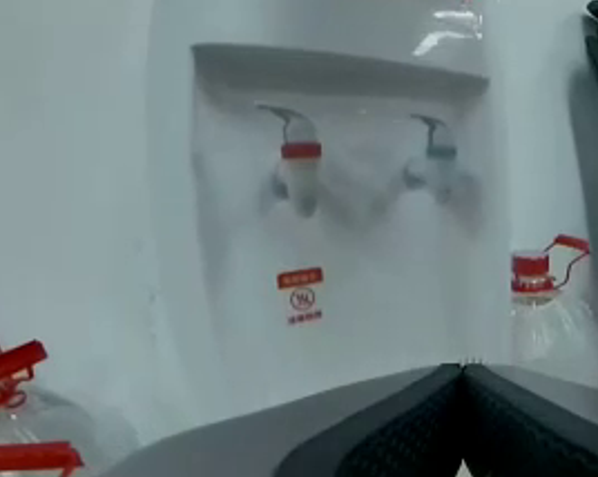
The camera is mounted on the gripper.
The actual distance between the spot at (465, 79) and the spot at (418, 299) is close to 7.9 inches.
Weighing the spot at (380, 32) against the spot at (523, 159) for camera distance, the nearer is the spot at (380, 32).
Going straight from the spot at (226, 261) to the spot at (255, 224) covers 1.3 inches.
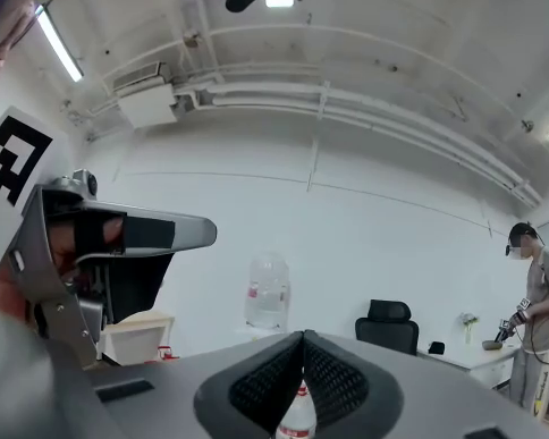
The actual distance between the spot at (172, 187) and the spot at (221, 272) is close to 43.1 inches.
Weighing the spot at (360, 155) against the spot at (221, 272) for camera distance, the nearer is the spot at (221, 272).
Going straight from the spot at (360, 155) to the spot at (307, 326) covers 69.8 inches.
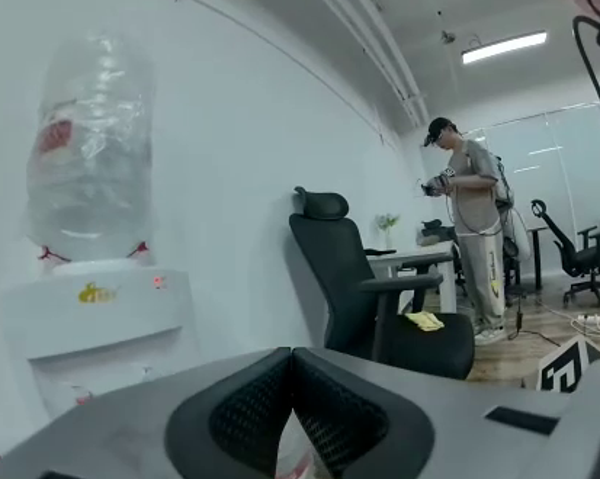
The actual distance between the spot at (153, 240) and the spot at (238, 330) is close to 15.9 inches.
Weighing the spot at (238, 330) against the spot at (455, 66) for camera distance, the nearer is the spot at (238, 330).
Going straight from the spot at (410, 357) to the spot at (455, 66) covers 168.1 inches.
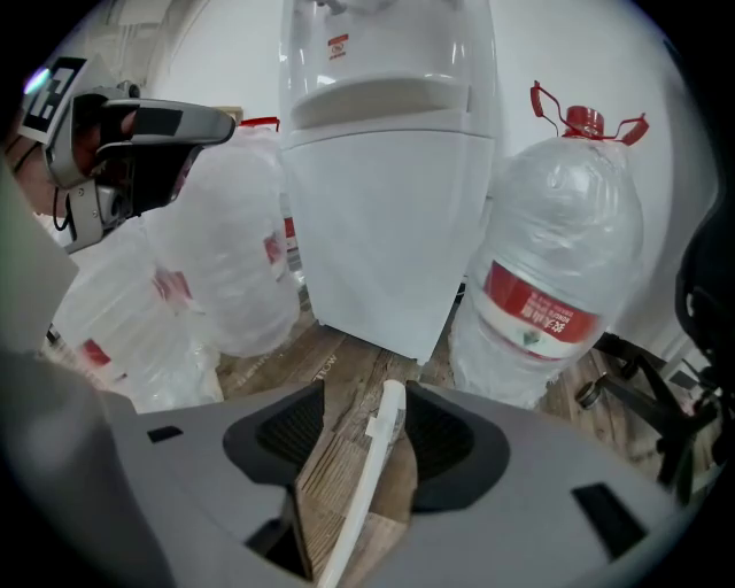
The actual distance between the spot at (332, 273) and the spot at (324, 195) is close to 5.2 inches.
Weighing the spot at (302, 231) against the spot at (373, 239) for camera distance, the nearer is the spot at (373, 239).
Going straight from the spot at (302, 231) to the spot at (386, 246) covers 6.2 inches.
